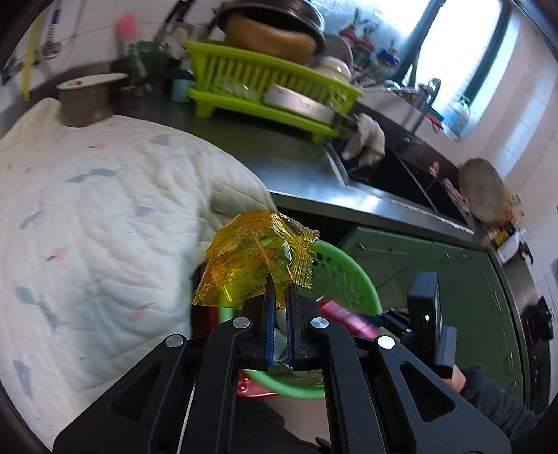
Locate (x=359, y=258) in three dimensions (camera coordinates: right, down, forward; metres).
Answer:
(0.208, 0.089, 0.538)

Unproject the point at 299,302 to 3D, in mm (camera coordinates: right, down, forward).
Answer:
(8, 36, 94)

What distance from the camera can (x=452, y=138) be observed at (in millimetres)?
834

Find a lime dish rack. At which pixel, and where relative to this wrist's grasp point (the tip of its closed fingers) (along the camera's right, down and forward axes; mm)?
(272,87), offset (-17, -312, 240)

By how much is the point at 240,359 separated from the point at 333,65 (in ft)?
1.848

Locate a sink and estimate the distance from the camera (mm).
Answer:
[394, 175], 772 mm

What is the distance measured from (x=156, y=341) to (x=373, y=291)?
0.346 m

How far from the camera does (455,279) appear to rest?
89.3 cm

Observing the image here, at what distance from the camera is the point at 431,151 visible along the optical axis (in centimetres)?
86.7

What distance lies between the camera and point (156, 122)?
1.193 feet

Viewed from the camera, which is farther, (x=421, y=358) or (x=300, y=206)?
(x=300, y=206)

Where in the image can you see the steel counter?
(307, 168)

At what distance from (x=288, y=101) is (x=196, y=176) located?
26.2 centimetres

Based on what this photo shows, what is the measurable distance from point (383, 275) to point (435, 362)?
0.549 meters

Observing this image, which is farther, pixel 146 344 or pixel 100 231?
pixel 100 231

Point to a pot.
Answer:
[87, 101]

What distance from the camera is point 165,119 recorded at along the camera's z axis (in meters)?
0.379

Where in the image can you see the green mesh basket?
[349,276]

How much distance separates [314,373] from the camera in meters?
0.318

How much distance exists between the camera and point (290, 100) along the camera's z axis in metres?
0.395

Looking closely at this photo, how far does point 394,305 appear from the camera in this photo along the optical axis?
1023 millimetres

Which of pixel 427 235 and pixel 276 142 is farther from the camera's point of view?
pixel 427 235

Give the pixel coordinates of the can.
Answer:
(345, 318)
